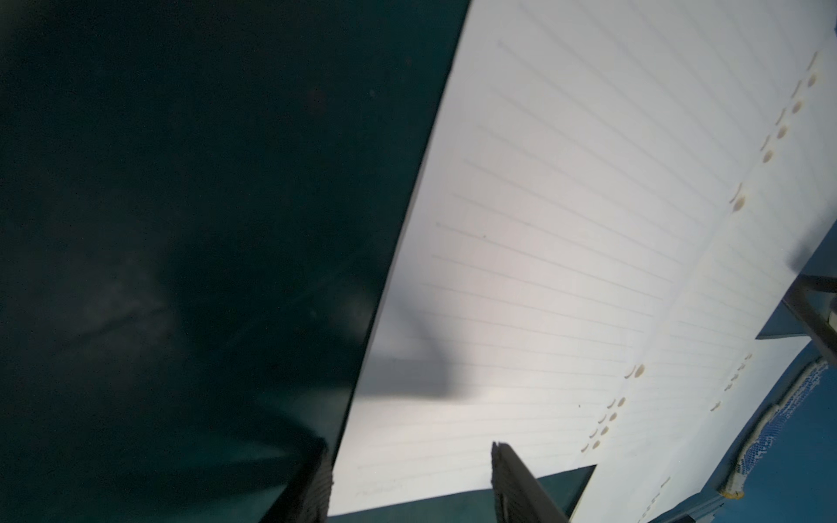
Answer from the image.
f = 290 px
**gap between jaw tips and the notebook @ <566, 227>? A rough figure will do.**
My estimate: 8 cm.

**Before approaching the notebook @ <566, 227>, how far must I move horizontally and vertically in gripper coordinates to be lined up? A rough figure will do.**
The gripper should go 5 cm right and 6 cm up.

